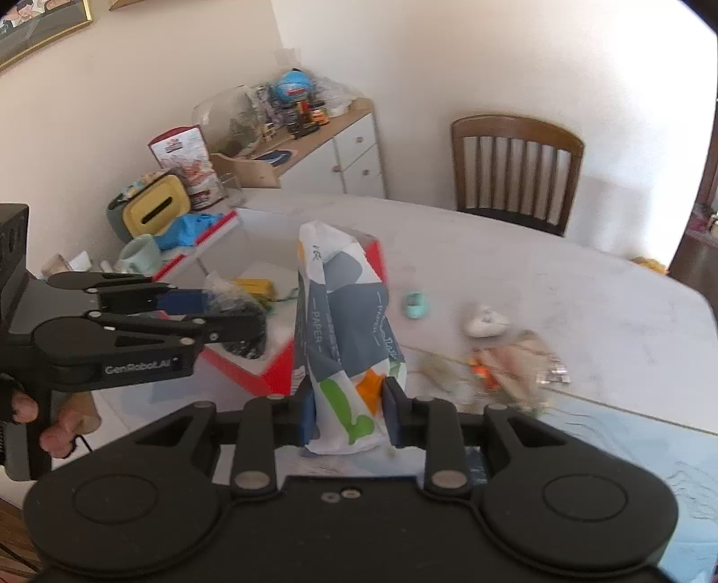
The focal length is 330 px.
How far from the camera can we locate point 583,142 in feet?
2.44

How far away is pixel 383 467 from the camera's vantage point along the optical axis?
1.012ft

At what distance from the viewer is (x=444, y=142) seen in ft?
3.61

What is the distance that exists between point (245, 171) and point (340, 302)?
2.619 ft

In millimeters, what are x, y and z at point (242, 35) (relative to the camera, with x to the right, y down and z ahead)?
(-397, -972, 857)

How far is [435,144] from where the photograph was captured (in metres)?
1.12

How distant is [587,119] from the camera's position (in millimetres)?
753

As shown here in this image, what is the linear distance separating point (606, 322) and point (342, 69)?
1.21 meters

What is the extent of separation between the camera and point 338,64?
1.03 metres

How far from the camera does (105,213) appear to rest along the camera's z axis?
70.1 cm

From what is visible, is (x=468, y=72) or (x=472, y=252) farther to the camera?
(x=468, y=72)

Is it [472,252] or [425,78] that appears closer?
[472,252]

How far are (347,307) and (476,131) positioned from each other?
3.405 ft

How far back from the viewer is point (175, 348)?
143mm

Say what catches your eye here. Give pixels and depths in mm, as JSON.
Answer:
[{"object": "patterned tissue pack", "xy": [346, 332], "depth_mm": 144}]

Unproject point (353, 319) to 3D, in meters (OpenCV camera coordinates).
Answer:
(0.001, 0.006, 0.146)

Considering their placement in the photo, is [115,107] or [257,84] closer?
[115,107]

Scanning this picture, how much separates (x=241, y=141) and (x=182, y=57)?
0.37m
